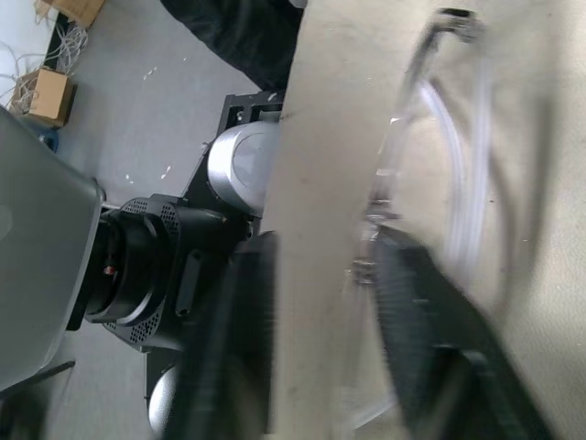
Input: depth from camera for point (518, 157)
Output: 0.109 meters
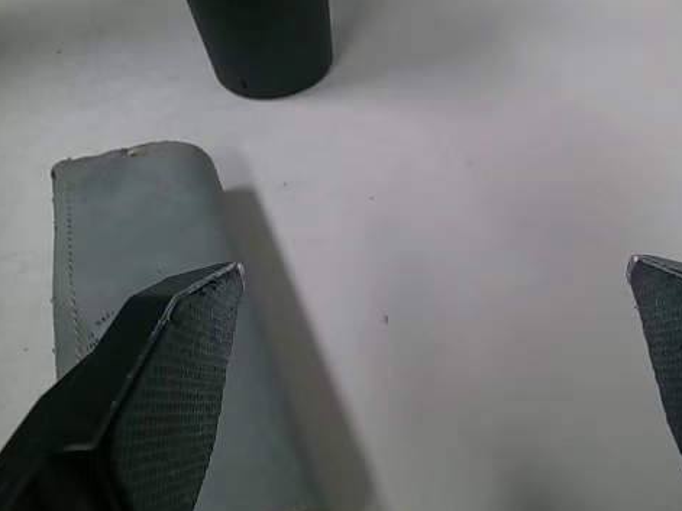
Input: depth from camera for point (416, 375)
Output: 0.180 meters
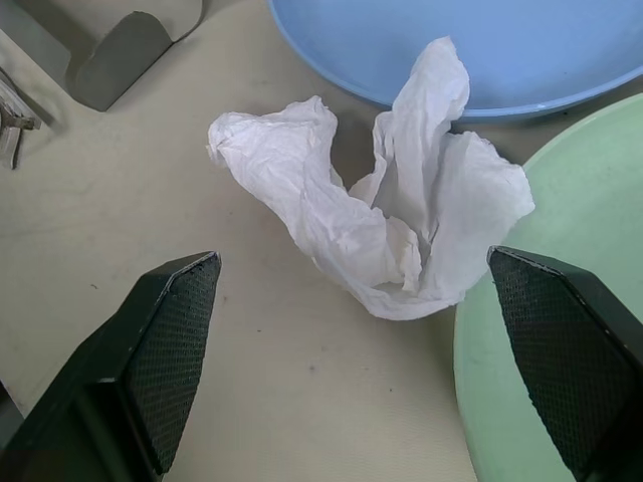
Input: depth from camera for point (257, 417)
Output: 0.154 meters
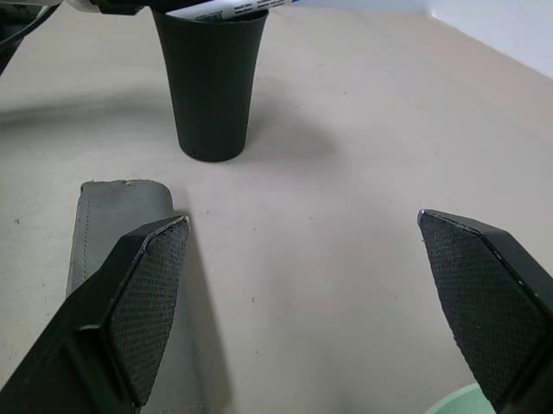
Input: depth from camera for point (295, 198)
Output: 0.280 meters
